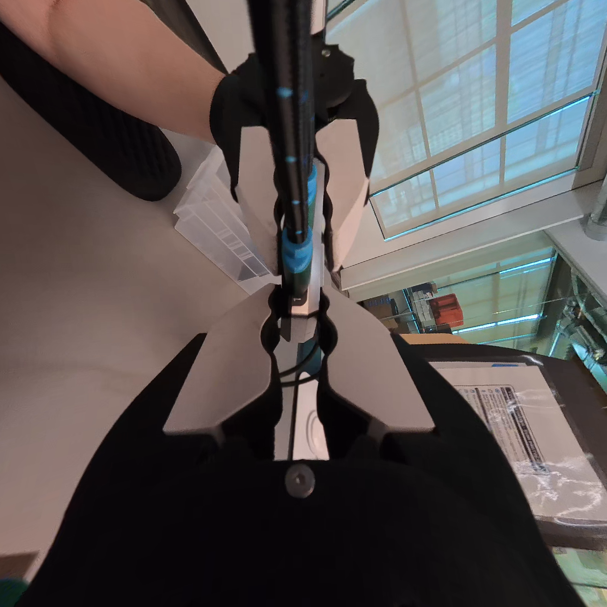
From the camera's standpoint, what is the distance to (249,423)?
6.8cm

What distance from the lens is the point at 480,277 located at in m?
4.021

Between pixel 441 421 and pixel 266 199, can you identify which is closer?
pixel 441 421

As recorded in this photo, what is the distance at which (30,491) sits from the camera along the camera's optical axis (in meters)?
0.184

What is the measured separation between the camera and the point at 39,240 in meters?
0.228

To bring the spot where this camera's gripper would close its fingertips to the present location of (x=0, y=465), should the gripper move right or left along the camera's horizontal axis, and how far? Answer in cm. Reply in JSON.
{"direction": "left", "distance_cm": 20.8}

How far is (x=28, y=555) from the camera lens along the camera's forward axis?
6.96 inches

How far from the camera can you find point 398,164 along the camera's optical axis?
2.795 meters

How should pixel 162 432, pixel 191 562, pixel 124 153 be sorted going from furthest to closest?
1. pixel 124 153
2. pixel 162 432
3. pixel 191 562

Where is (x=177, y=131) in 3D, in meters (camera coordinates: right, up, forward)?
(-0.145, 0.198, 0.293)

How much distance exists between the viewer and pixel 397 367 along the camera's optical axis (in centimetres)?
8.0

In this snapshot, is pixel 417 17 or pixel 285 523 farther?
pixel 417 17

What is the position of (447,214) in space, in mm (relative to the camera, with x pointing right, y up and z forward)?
(1831, 1133, 3231)

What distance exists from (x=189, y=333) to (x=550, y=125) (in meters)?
3.749

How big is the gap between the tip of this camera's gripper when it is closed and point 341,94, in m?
0.120

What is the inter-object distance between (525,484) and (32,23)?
2.459 ft

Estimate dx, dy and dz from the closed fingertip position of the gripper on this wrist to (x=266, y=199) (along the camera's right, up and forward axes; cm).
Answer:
(-1.9, 5.0, -0.5)

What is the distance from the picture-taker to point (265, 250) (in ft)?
0.454

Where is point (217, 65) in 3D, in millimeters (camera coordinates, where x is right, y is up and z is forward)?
(-724, 2004, 2148)

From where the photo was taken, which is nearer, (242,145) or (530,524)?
(530,524)

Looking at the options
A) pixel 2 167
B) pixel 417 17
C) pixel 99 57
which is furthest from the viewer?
pixel 417 17

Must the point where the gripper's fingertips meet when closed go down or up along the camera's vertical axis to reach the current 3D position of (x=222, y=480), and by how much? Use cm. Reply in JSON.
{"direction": "down", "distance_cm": 4.2}

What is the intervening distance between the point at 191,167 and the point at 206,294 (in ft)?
0.739

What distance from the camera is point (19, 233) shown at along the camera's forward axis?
8.55 inches

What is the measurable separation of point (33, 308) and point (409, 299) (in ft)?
13.274

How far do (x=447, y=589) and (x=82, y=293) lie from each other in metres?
0.318

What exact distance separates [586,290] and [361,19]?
3.649 m
